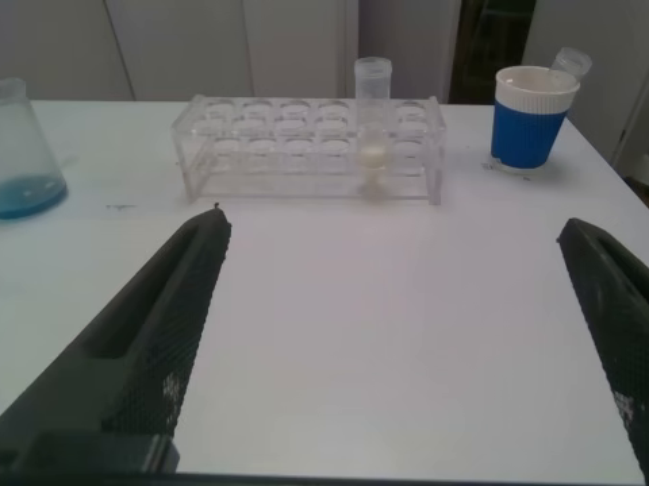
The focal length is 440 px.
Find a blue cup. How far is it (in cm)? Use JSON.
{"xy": [525, 110], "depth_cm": 41.1}
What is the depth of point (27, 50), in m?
1.20
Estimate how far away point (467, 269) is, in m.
0.34
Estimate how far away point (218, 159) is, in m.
0.43
